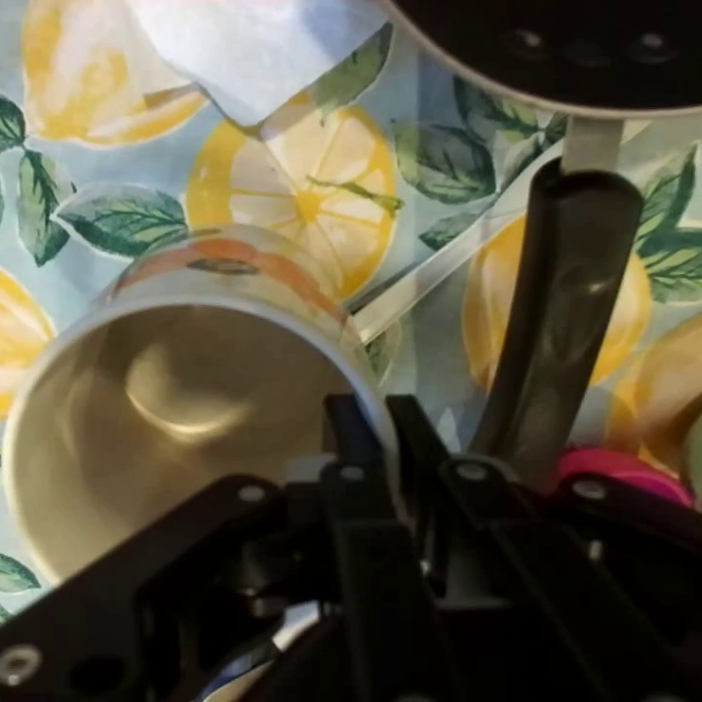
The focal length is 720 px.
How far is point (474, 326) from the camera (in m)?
0.271
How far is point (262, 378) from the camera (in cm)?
23.9
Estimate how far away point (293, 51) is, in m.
0.210
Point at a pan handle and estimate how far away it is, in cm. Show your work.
Pixel: (586, 203)
Edge pixels: (510, 314), (603, 338)
Apparent size = sqrt((603 - 510)**2 + (338 - 314)**2) = 96 px
Physical size ~ 2.6 cm
Distance from the camera = focal length * physical size / apparent size = 720 * 2.6 / 96 = 19.5 cm
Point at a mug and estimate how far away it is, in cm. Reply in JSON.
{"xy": [170, 398], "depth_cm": 23.5}
